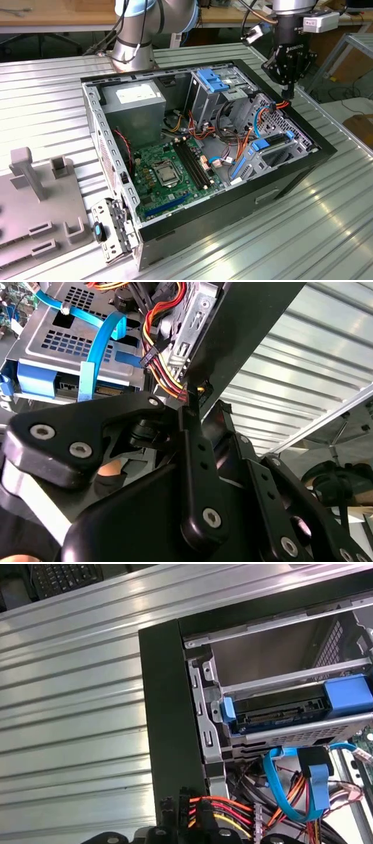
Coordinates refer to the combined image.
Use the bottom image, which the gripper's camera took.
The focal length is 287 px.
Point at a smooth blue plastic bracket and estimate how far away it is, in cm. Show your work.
Location: (348, 694)
Edge pixels: (345, 676), (353, 713)
Size in pixels = sqrt((353 - 345)^2 + (713 - 676)^2) = 38 px
Real size: about 2.7 cm
Depth = focal length * real size / size in pixels = 287 * 2.7 / 38 = 20.4 cm
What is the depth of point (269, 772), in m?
0.238
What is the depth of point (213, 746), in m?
0.199
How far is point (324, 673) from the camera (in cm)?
21.2
